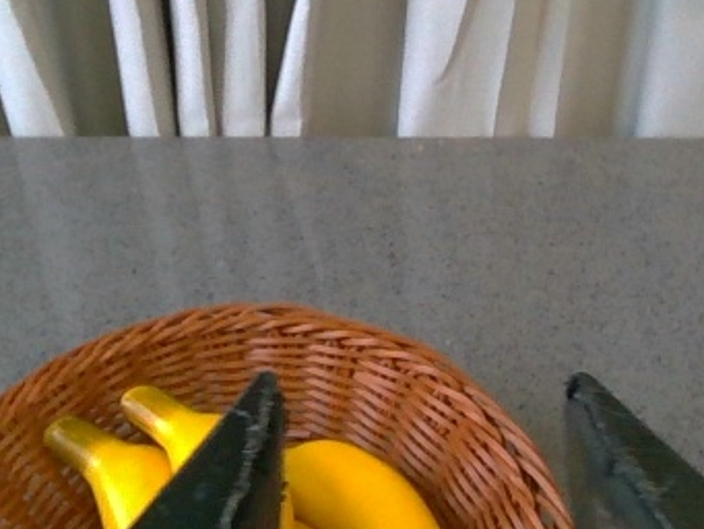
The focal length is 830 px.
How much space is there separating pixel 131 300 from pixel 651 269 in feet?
1.034

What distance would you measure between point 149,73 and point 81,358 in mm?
327

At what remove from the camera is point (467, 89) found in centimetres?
60.9

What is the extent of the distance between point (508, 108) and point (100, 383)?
1.291ft

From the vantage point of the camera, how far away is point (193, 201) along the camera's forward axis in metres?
0.576

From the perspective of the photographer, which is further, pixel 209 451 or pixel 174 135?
pixel 174 135

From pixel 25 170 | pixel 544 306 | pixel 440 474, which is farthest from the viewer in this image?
pixel 25 170

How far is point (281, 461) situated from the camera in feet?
0.307

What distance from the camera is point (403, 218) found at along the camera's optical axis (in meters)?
0.554

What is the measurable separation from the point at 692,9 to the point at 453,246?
0.813 ft

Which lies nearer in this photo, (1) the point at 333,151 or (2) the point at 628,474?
(2) the point at 628,474

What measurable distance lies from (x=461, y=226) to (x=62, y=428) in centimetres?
29.9

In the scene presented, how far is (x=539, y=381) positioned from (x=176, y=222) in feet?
0.866

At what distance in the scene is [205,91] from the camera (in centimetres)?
63.0

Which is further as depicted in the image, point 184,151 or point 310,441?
point 184,151

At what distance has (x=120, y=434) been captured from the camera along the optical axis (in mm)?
364

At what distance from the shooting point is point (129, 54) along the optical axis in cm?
61.1

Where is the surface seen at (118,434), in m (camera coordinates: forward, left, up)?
(0.364, 0.102, -0.074)

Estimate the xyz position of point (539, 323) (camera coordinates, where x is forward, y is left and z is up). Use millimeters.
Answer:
(467, -106, -33)

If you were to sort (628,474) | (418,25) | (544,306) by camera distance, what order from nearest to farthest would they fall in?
(628,474)
(544,306)
(418,25)

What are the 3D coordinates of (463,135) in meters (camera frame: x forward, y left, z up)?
(0.640, -0.087, 0.102)

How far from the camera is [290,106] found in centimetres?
63.4

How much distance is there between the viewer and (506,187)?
0.584 metres
